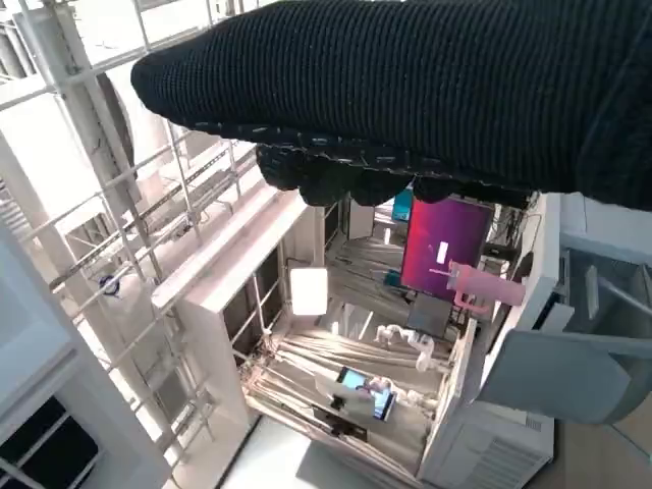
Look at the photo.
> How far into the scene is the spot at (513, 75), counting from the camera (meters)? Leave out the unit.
0.059
